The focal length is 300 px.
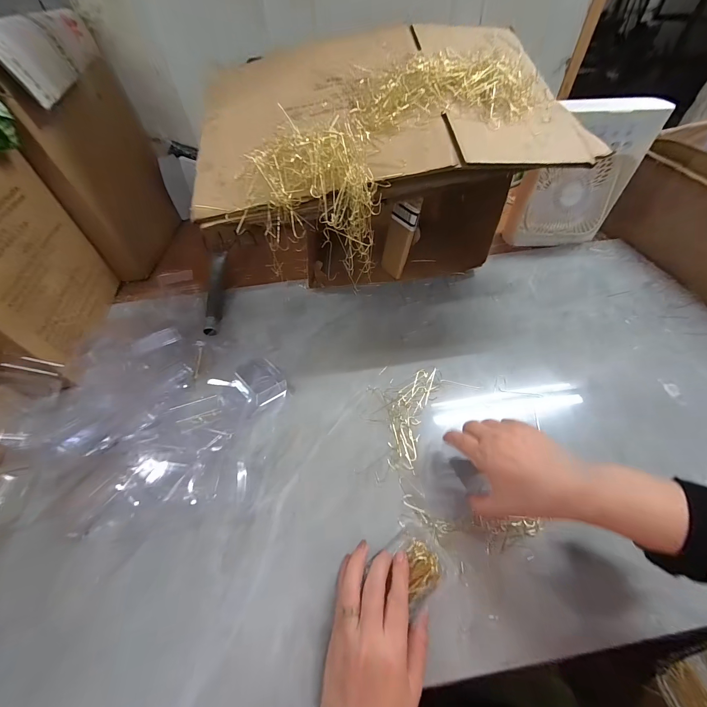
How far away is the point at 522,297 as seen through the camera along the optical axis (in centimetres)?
56.9

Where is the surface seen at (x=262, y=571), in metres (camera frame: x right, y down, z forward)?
(-0.099, 0.237, 0.328)

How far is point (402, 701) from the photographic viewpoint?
242mm

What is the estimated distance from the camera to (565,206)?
648 mm

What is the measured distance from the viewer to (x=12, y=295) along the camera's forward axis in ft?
1.371

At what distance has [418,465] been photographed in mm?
388

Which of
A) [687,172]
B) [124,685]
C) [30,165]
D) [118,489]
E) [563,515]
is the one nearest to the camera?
[563,515]

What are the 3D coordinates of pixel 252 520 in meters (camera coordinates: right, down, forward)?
(-0.121, 0.200, 0.362)

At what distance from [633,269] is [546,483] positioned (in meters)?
0.611

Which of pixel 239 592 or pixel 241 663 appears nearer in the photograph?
pixel 241 663

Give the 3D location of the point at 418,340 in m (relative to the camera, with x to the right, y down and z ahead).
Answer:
(0.112, -0.022, 0.518)

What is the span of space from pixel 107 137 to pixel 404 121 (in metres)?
0.593

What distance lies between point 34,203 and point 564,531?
0.866 m

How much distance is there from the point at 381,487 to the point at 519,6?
43.17 inches

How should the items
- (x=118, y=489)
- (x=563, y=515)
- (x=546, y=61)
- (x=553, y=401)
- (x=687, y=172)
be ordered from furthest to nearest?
(x=546, y=61)
(x=687, y=172)
(x=553, y=401)
(x=118, y=489)
(x=563, y=515)

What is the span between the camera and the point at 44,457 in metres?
0.413

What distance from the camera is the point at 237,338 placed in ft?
1.772

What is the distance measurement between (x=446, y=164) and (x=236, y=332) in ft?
1.377

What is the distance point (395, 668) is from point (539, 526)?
0.208 m

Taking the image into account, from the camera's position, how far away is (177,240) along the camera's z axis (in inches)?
30.41

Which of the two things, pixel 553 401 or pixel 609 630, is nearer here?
pixel 609 630

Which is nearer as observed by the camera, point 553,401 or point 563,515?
point 563,515

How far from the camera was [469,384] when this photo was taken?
0.463 meters
